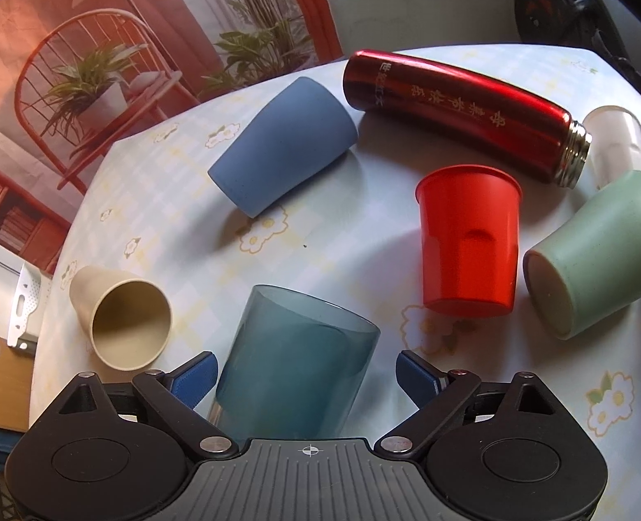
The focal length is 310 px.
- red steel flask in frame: yes
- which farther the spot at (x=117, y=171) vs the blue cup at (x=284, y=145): the spot at (x=117, y=171)
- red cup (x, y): (x=469, y=242)
